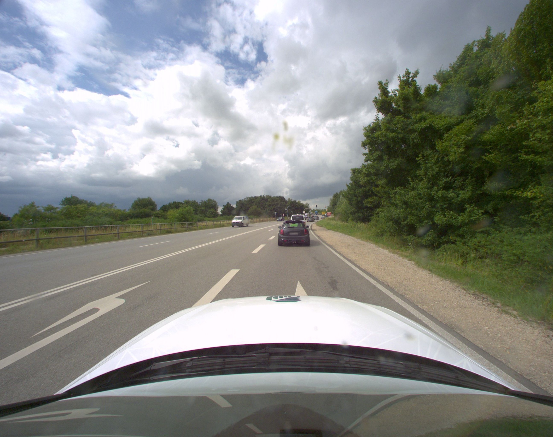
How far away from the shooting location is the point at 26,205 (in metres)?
30.6

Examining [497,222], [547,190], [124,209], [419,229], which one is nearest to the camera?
[547,190]

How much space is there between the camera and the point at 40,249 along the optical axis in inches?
447

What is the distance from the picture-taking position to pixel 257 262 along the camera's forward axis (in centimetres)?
719

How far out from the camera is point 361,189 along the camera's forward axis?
27.7 metres

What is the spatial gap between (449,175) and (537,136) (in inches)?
198

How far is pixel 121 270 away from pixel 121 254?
369 cm

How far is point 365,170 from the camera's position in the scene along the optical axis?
12029 mm

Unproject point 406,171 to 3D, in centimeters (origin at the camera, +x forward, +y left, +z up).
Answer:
(1188, -722, 262)

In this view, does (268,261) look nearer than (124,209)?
Yes

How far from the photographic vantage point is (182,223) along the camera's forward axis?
112 feet

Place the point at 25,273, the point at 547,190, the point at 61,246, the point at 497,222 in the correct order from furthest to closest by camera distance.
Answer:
1. the point at 61,246
2. the point at 497,222
3. the point at 25,273
4. the point at 547,190

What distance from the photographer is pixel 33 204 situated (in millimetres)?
30902

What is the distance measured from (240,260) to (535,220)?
9130 mm

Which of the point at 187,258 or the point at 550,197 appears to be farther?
the point at 187,258

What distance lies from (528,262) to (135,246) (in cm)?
1591

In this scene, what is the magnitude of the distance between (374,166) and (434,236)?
16.3 ft

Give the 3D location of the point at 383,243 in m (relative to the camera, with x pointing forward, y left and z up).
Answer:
(13.24, -6.62, -1.67)

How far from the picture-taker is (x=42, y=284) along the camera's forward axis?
503cm

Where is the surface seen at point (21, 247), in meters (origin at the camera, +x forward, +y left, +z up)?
(12.06, 15.07, -1.75)

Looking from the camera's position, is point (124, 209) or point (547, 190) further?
point (124, 209)

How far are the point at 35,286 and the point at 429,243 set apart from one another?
13300 mm

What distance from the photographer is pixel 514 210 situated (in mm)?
7360
